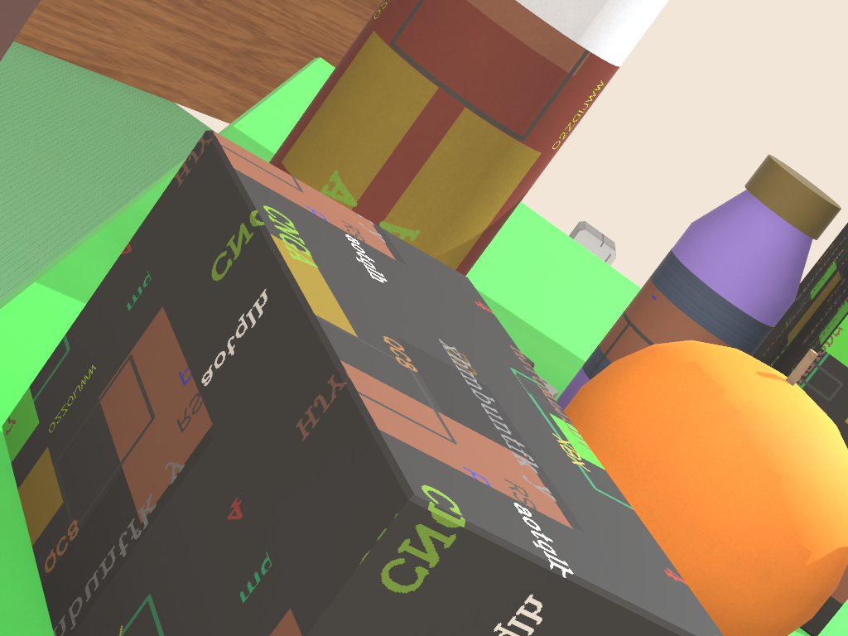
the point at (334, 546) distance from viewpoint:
0.293 meters
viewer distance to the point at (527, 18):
0.520 meters
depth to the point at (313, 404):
0.316 meters
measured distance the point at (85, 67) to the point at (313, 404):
4.615 meters
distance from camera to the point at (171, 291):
0.375 meters
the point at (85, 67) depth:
4.830 meters
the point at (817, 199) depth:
0.687 meters
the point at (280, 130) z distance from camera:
0.819 meters
